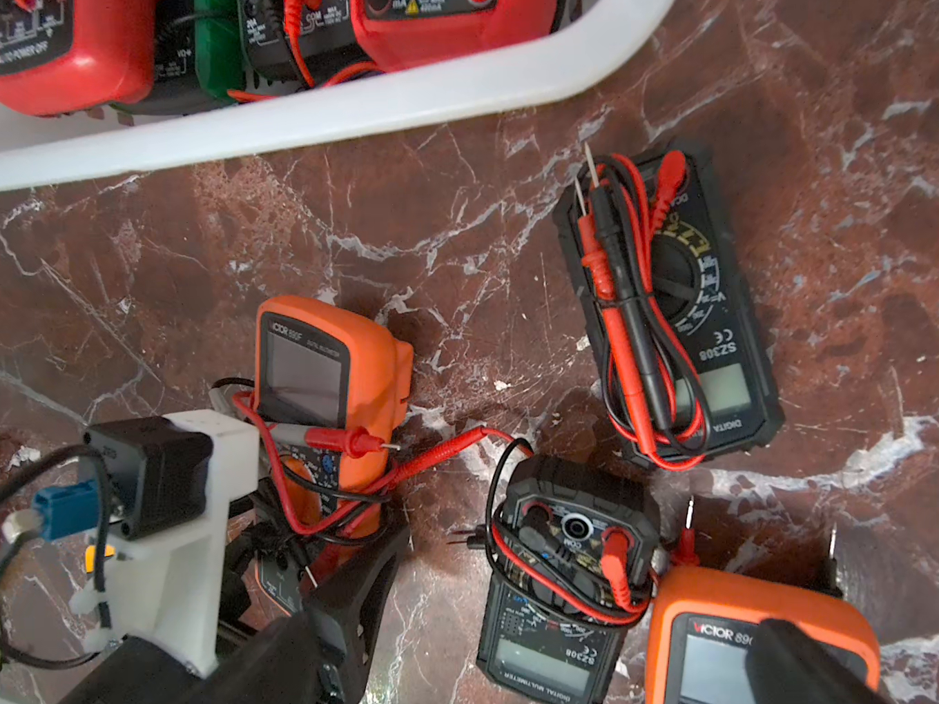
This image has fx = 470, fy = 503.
**Question:** From the jaws, how far left or right is the orange multimeter at (329, 379) (centimeters)?
**Answer:** 9.2 cm left

**Question:** How far in front of the end effector tip, along its axis, is the orange multimeter at (329, 379) (centimeters)?
**Answer:** 12.5 cm

